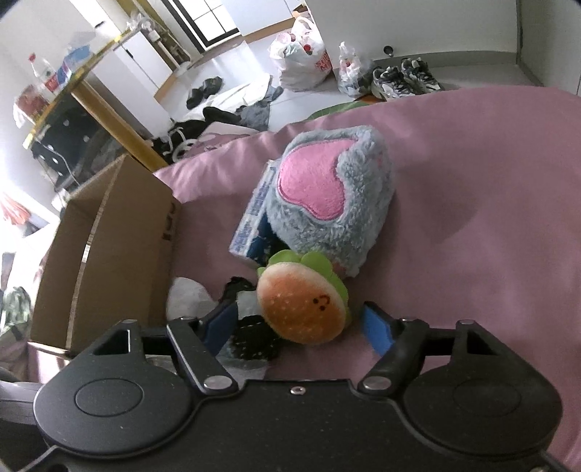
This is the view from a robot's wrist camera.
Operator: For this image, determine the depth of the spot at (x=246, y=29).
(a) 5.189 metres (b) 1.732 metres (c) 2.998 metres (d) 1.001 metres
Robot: b
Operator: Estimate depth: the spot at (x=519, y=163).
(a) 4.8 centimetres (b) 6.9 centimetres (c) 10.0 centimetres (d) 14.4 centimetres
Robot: d
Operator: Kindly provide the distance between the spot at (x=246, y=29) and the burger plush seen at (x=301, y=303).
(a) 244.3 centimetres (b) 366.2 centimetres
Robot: a
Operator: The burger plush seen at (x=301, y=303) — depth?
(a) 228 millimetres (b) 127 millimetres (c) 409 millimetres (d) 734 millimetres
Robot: b
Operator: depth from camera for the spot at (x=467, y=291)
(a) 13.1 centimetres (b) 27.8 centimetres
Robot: a
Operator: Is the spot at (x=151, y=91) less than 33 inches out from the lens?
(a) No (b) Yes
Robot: a
